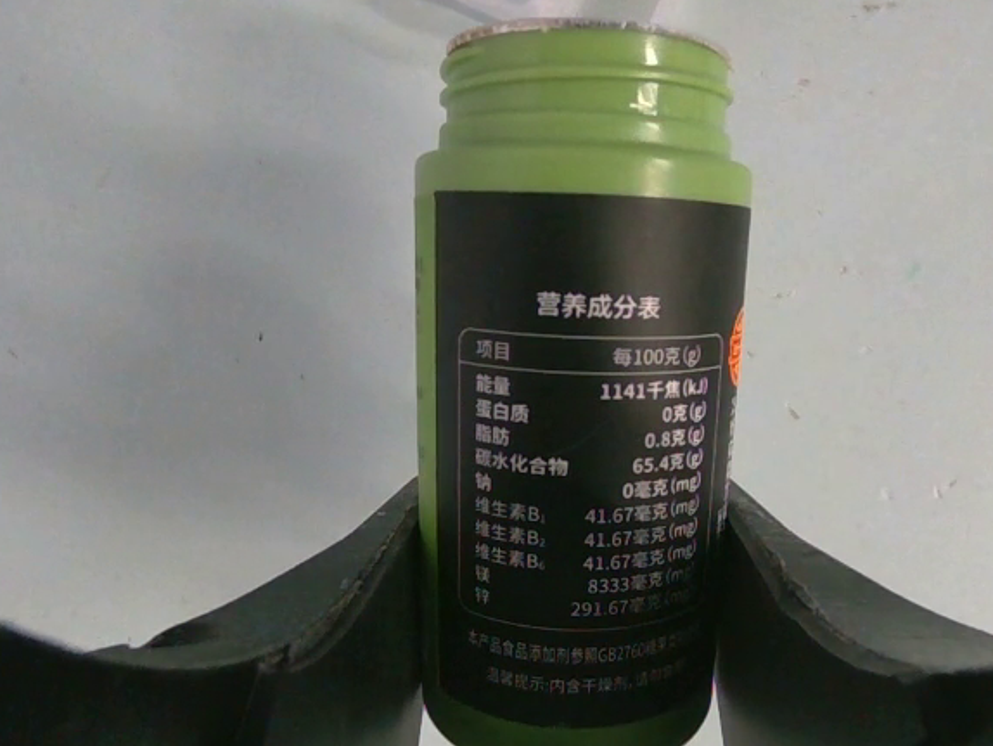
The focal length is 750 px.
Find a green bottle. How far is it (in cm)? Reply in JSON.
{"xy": [580, 182], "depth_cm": 8.7}
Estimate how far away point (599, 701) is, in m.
0.101
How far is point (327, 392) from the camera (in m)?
0.212
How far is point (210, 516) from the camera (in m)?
0.217
